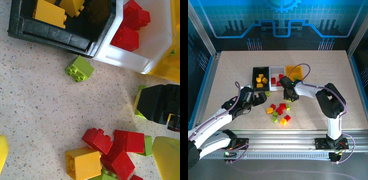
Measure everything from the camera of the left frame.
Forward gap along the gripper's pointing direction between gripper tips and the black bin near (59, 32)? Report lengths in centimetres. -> 13.3 cm.
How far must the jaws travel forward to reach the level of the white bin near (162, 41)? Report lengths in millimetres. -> 191 mm.
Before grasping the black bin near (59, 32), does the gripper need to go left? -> Yes.
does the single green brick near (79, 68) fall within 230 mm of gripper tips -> Yes.
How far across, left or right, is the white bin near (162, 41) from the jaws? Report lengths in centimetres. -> Right 13.9 cm.
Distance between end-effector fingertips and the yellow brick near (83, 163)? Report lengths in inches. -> 4.5 in.
